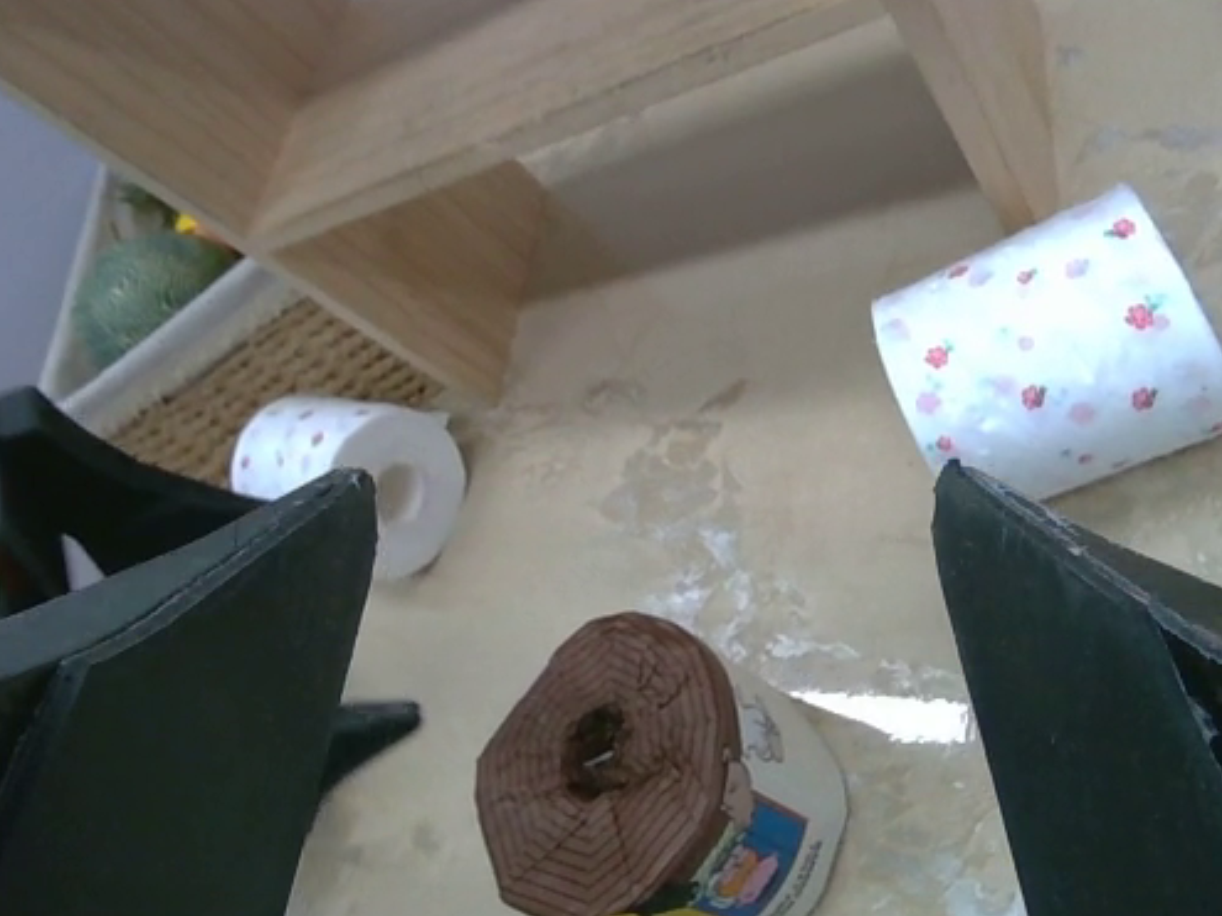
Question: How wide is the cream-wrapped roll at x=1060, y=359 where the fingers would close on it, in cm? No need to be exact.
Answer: 11 centimeters

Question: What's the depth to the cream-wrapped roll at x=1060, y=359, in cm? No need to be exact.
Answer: The cream-wrapped roll at x=1060, y=359 sits about 37 centimeters away.

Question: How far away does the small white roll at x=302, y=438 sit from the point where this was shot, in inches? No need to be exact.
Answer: Estimated at 24 inches.

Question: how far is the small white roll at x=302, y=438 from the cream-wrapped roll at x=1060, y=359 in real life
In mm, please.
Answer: Roughly 454 millimeters.

